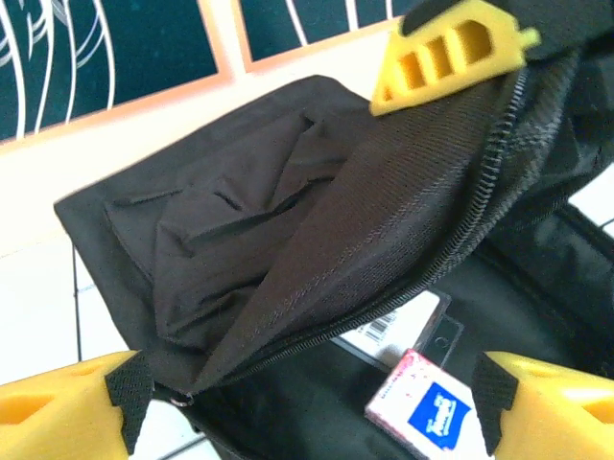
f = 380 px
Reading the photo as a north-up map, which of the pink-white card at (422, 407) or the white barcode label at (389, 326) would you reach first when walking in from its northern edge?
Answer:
the white barcode label
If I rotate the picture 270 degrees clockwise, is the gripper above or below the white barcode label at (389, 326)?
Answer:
below
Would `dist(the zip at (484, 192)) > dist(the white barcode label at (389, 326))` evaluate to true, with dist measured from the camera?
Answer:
no
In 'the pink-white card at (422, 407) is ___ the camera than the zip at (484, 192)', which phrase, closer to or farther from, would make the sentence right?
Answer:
farther from
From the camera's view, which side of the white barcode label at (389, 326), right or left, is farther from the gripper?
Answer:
right
